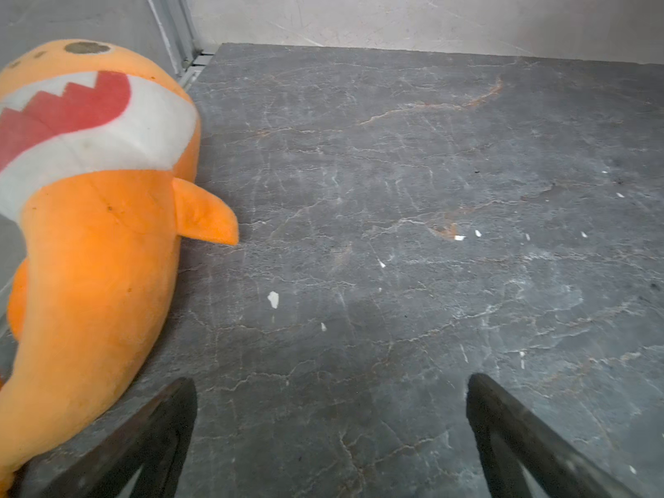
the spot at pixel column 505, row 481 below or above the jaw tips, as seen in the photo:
below
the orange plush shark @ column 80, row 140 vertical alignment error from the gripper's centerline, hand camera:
up 0.067 m
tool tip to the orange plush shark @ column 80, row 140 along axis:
0.073 m
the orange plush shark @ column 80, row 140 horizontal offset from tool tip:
left 0.117 m
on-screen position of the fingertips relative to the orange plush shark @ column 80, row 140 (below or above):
below
